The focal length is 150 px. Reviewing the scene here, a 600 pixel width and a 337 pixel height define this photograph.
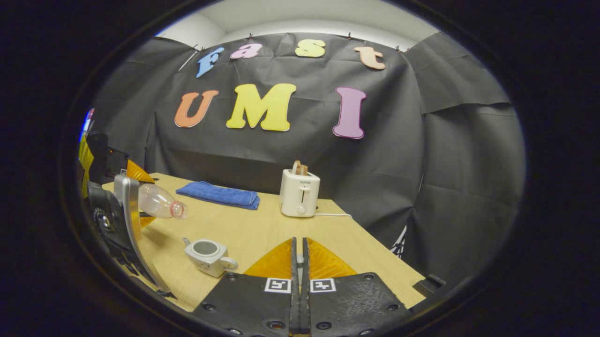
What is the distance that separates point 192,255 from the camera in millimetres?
160

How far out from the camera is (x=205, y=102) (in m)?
0.676

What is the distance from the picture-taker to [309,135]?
69.2cm

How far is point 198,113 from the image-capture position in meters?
0.686

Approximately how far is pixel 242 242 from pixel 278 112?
2.151 ft

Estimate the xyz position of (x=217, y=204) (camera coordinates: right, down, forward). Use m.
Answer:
(-0.302, 0.098, 0.539)

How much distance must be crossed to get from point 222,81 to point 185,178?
2.326ft

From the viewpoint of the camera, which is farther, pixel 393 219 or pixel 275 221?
pixel 393 219

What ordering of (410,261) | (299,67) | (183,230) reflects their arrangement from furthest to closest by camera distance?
(299,67) > (410,261) > (183,230)

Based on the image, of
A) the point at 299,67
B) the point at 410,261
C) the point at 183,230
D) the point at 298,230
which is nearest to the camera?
the point at 183,230

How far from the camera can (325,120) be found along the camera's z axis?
2.184 ft

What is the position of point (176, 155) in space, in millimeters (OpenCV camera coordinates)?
(-742, -188, 730)

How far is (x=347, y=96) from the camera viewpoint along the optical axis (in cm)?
62.4

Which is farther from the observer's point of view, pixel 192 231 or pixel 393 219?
pixel 393 219

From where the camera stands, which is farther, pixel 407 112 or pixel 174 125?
pixel 174 125

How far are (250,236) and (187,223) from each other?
190 mm

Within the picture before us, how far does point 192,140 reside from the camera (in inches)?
28.07

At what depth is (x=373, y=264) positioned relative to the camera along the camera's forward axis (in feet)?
0.871

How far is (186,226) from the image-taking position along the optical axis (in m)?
0.327

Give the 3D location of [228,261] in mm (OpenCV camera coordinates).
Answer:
(-99, 132, 183)

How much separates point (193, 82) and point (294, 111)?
0.784m

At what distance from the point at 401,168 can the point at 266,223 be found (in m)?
0.695

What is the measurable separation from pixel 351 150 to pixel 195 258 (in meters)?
0.741
